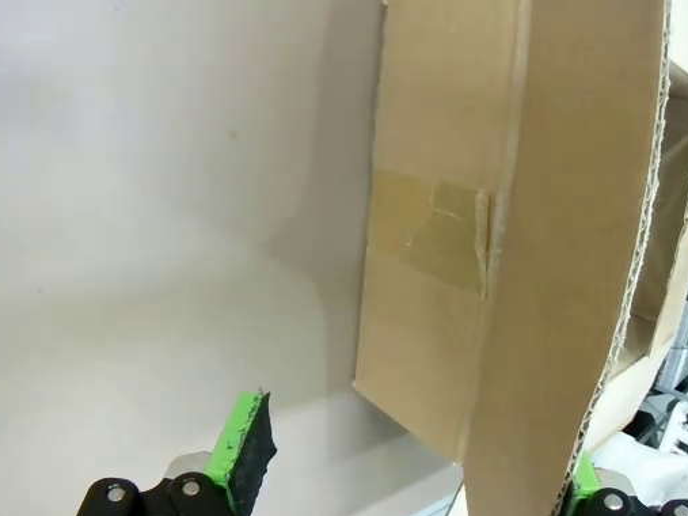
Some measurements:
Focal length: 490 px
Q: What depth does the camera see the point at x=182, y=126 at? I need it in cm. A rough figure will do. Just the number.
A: 22
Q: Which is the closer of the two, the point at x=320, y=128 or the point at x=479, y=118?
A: point at x=479, y=118
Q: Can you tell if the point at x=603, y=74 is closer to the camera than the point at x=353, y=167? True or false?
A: True
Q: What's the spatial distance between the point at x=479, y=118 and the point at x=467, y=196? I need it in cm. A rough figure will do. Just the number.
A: 4
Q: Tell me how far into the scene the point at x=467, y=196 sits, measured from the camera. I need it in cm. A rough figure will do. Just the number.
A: 22
